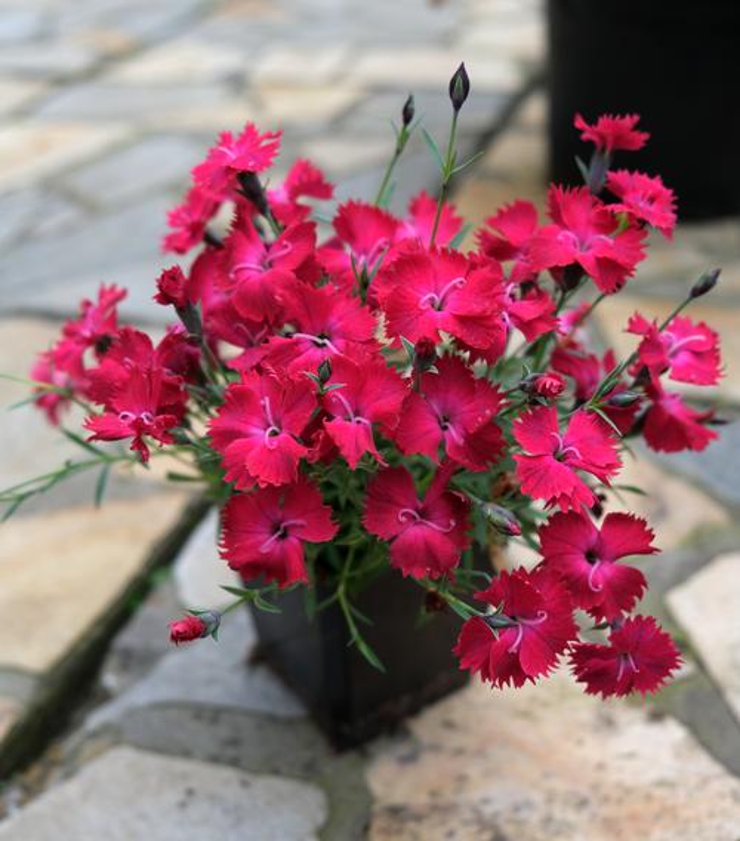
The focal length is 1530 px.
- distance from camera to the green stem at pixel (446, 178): 550 millimetres
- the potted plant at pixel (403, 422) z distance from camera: 535 millimetres
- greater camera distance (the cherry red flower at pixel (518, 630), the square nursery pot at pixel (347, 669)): The square nursery pot
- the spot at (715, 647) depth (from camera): 768 millimetres
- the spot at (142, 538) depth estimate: 881 millimetres
